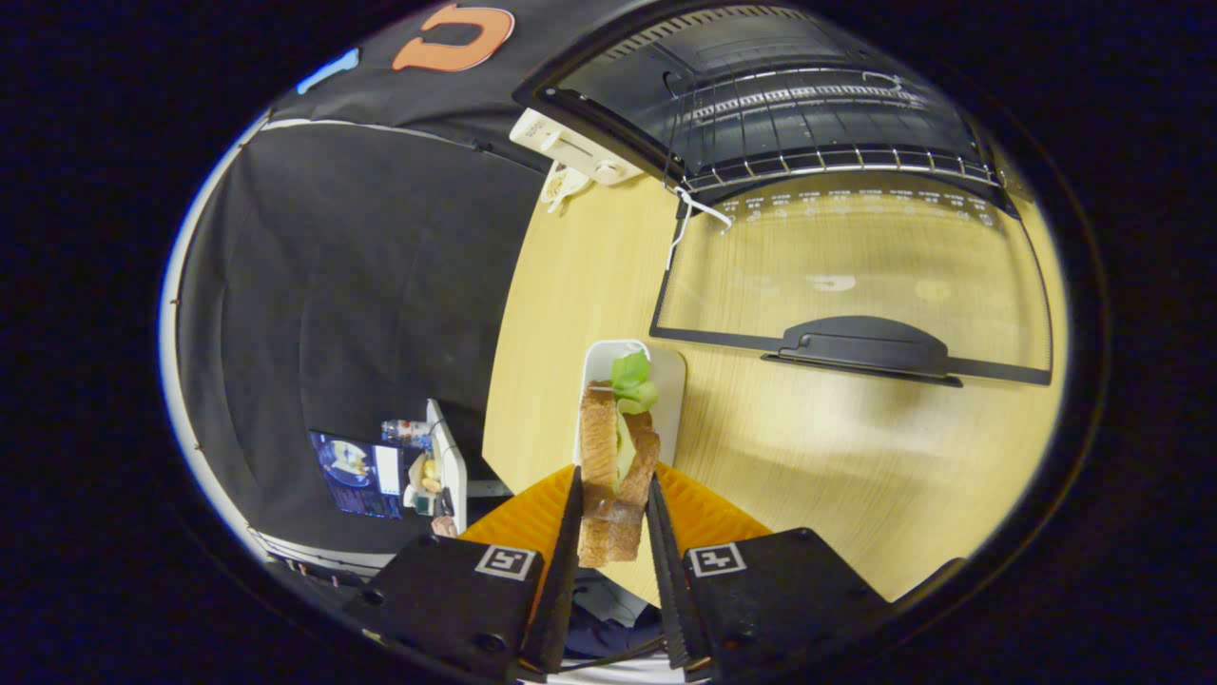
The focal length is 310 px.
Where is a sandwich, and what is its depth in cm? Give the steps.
Location: (610, 498)
Opposite edges: (580, 459), (657, 459)
Size in pixels = 657 − 580 = 77 px
Actual size ≈ 3.2 cm
Depth = focal length × actual size / size in pixels = 310 × 3.2 / 77 = 12.9 cm
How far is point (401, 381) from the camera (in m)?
0.859
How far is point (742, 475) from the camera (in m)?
0.183
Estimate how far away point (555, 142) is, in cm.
23.8
